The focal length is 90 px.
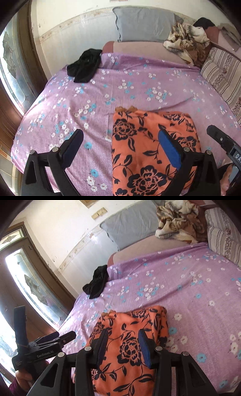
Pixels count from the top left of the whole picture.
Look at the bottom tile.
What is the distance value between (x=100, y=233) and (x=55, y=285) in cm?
93.7

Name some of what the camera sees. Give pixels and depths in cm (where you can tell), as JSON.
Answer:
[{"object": "crumpled tan blanket", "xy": [176, 219]}, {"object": "grey pillow", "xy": [128, 227], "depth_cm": 56.3}, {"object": "crumpled black garment", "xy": [98, 283], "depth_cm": 73.3}, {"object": "striped cushion", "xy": [223, 233]}, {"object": "glazed wooden door", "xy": [30, 278]}, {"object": "purple flowered sheet", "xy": [188, 290], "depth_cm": 25.3}]

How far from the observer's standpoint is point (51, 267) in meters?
1.009

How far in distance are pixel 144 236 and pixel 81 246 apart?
726 millimetres

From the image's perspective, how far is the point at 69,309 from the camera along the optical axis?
1.195 meters

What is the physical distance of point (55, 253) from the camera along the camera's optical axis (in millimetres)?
928

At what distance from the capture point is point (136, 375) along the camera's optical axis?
112 millimetres

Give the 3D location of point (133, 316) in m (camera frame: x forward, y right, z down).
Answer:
(0.254, 0.031, 0.027)

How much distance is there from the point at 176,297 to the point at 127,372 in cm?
26.0

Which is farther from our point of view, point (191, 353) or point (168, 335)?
point (168, 335)

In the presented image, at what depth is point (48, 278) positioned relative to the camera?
0.967 meters

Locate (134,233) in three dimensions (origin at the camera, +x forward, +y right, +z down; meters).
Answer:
(0.580, 0.103, -0.598)

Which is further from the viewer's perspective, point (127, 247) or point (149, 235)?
point (127, 247)

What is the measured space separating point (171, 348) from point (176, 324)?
0.066 meters

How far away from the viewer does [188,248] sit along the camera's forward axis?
393 millimetres

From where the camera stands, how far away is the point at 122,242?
0.655 meters

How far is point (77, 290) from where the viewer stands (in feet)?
4.338
